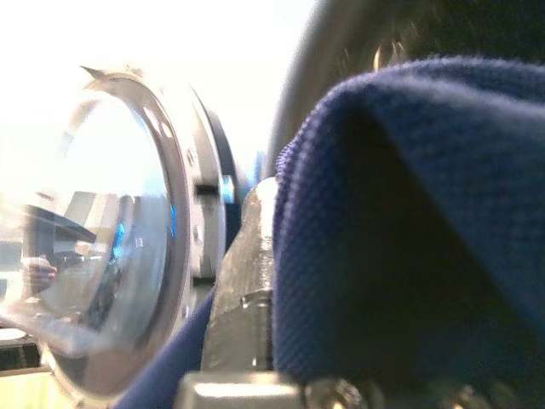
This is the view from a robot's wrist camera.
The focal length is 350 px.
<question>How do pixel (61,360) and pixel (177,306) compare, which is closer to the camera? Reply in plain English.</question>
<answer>The closer one is pixel (177,306).</answer>
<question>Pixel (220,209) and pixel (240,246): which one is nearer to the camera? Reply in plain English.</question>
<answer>Pixel (240,246) is closest.</answer>
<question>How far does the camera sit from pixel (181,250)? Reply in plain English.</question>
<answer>Close to 31.4 cm.</answer>
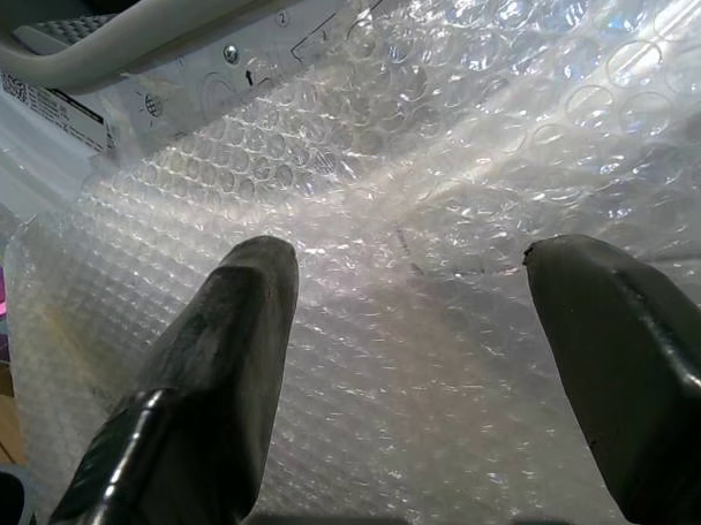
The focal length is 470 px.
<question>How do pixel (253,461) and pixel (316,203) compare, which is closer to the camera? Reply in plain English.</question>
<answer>The closer one is pixel (253,461).</answer>
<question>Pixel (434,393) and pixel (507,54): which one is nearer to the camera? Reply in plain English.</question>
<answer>Pixel (507,54) is closest.</answer>
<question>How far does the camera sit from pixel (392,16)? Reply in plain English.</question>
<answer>Close to 12.0 cm.</answer>
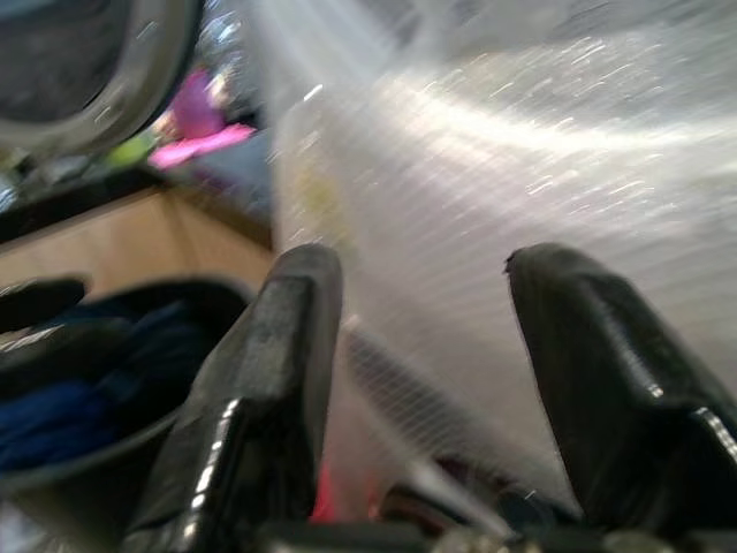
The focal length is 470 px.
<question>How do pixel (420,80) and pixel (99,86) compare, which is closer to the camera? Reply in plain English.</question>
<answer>The closer one is pixel (420,80).</answer>
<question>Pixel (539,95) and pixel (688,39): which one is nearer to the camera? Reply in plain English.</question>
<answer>Pixel (688,39) is closest.</answer>
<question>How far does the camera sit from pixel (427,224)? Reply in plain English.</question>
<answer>Close to 24.4 cm.</answer>
